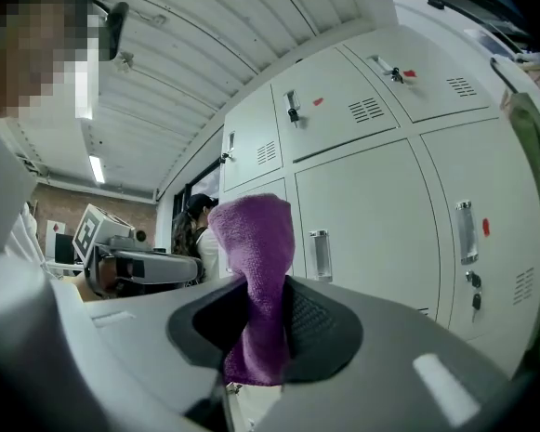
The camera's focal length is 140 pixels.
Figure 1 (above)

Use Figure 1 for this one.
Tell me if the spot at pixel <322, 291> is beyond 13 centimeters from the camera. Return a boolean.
False
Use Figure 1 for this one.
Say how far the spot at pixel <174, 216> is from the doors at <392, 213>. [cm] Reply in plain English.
About 432.2 centimeters apart.
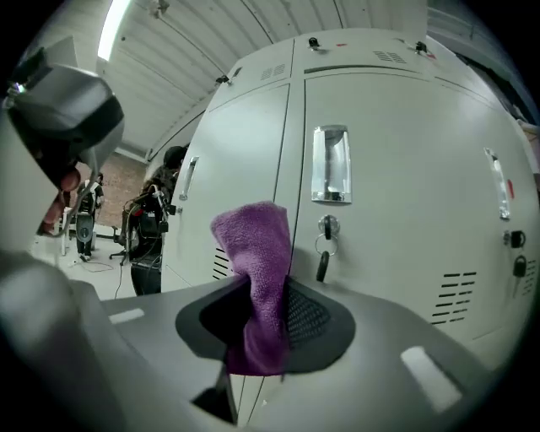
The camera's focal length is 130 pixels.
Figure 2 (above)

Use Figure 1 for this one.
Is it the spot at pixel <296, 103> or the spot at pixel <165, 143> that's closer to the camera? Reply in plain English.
The spot at pixel <296, 103> is closer.
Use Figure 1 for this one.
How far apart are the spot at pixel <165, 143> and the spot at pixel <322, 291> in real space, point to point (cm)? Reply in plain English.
It's about 291.9 centimeters.
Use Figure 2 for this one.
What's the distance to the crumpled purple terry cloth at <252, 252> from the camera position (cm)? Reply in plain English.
Around 8.5 centimeters.
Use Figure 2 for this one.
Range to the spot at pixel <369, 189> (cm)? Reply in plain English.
Approximately 11.3 centimeters.
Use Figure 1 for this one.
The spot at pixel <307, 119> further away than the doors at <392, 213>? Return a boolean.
True
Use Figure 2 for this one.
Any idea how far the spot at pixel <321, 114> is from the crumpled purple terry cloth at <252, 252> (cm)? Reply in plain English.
20.3 centimeters
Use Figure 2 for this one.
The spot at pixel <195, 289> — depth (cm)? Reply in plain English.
Somewhere near 6.9 centimeters.
